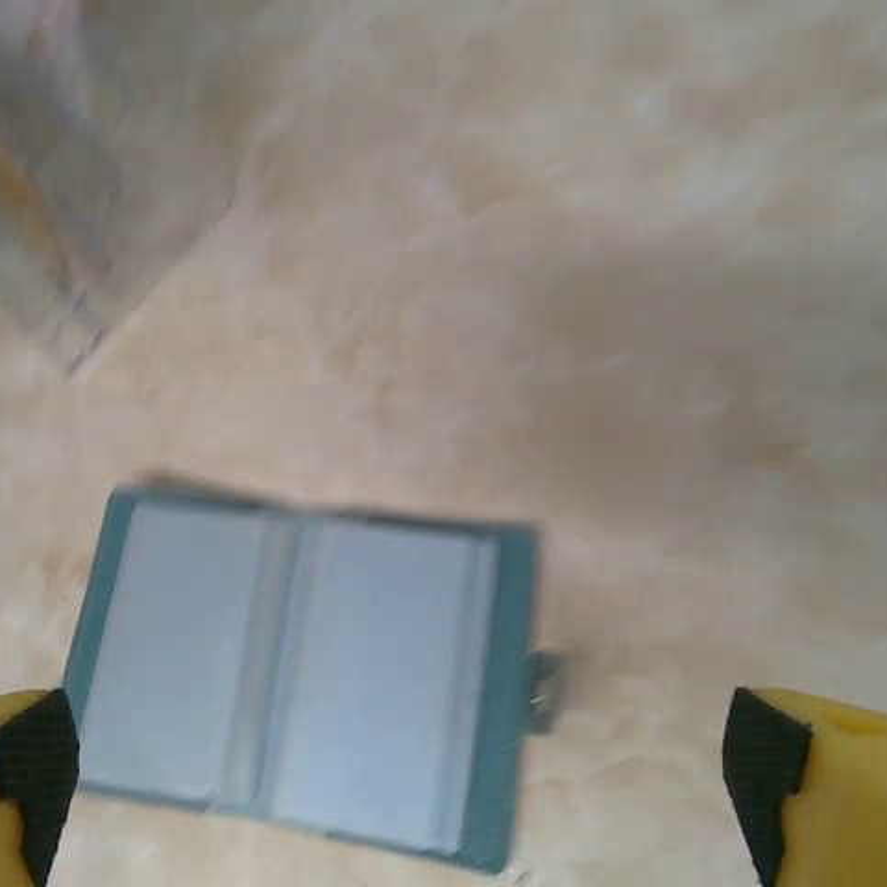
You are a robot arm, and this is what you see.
Give the lateral move that would center the gripper on the card holder at x=296, y=675. In cm, please.
Answer:
Left: 3.4 centimeters.
How much does the wrist need to advance for the fingertips to be even with the card holder at x=296, y=675 (cm)?
Answer:
11.7 centimeters.
